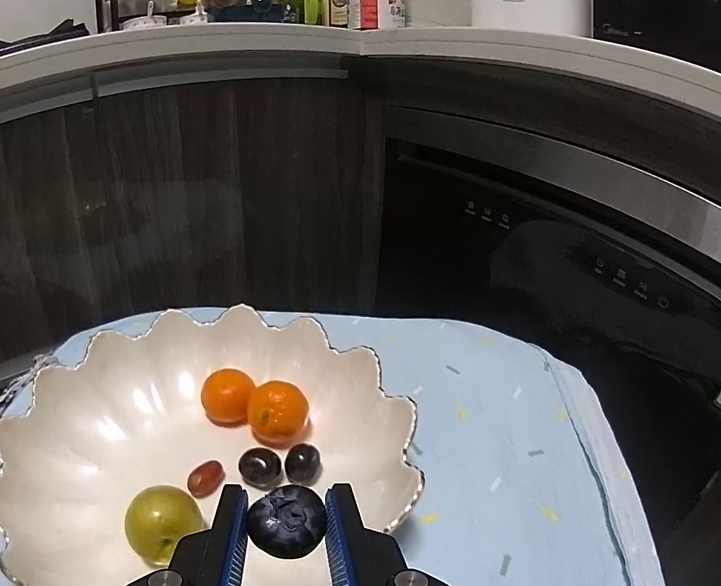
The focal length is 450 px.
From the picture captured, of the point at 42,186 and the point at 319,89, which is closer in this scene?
the point at 42,186

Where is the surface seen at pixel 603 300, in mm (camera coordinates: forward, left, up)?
(445, -272, 3)

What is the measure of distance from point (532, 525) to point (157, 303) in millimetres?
538

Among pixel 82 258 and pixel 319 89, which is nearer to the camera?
pixel 82 258

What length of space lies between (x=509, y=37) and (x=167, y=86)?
399 millimetres

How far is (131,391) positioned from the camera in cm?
32.5

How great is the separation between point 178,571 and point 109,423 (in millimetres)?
292

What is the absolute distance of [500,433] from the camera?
1.150 feet

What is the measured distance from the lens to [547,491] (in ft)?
0.965

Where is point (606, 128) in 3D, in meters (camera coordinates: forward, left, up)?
(0.388, -0.257, 0.179)

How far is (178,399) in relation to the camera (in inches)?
13.41

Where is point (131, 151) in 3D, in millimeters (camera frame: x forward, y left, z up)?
(478, 270, 187)

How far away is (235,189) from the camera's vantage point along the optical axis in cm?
59.3

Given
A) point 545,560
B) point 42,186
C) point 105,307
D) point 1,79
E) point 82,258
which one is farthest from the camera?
point 105,307

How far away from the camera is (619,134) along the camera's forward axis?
378mm

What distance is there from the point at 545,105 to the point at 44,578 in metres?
0.592

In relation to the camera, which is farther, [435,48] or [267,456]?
[435,48]

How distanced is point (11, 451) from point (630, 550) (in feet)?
1.463

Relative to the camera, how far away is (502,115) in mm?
490

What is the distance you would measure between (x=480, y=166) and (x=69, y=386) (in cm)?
51.3

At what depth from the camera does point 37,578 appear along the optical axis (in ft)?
0.477

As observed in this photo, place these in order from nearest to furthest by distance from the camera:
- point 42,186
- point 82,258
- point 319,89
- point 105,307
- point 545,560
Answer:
point 545,560 → point 42,186 → point 82,258 → point 105,307 → point 319,89

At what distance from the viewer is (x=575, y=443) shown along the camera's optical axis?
33.8cm
